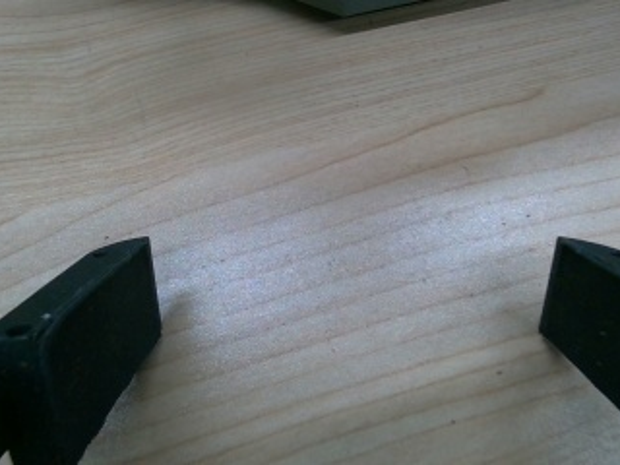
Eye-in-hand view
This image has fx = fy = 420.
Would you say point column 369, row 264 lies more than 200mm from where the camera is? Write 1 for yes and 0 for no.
0

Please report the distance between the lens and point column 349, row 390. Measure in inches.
3.6in

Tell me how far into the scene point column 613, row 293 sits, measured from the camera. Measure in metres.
0.068m

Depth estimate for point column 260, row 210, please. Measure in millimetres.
113mm

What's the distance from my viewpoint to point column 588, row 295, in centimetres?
7.3cm

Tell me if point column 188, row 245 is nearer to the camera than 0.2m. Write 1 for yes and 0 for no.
1

